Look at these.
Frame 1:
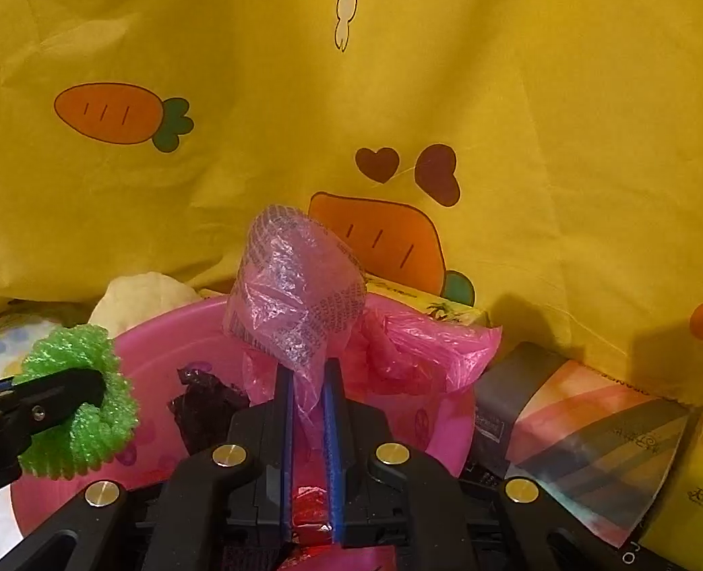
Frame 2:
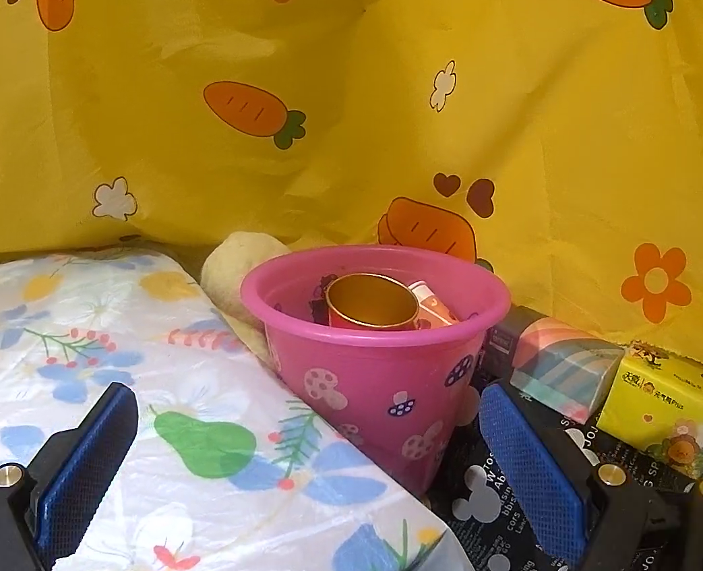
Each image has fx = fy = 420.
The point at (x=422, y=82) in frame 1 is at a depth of 269 millimeters.
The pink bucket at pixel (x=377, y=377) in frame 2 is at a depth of 297 millimeters.
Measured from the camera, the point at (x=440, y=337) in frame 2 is 274 millimeters away.
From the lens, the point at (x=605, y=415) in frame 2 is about 362 millimeters away.
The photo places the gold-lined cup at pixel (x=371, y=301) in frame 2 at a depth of 339 millimeters.
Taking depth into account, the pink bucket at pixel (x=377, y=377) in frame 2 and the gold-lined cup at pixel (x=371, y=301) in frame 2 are 68 millimeters apart.
